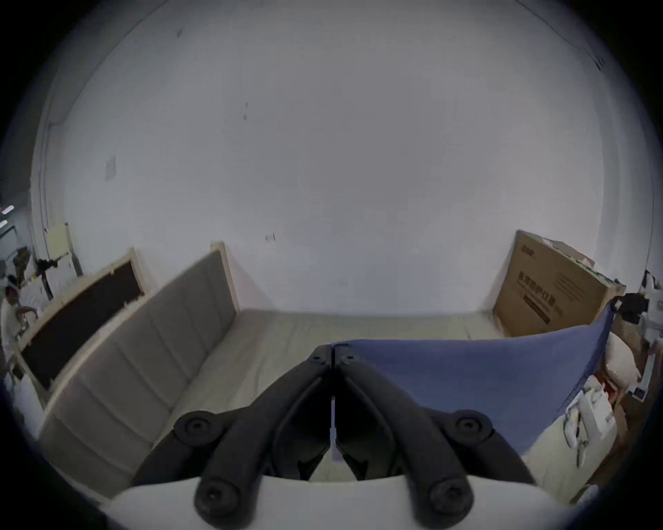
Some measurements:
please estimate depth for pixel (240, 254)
883 millimetres
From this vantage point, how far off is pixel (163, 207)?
801 millimetres
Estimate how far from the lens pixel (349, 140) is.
647 millimetres
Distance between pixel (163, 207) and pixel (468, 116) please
1566 millimetres
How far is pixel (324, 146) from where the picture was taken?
663 millimetres
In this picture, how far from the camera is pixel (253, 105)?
592 millimetres
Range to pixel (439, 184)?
680 millimetres
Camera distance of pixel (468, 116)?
526 millimetres
